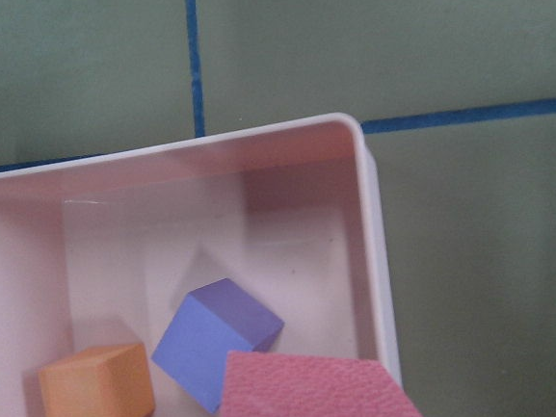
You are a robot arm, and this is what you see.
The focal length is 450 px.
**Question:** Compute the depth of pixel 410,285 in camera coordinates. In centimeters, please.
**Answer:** 32.1 cm

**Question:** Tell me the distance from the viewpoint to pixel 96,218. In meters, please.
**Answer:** 0.418 m

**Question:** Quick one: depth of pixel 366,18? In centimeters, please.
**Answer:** 32.9 cm

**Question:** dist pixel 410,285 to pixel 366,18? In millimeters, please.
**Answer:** 198 mm

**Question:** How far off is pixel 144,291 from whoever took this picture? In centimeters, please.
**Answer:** 40.0 cm

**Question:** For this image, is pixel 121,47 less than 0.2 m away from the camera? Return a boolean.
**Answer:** false

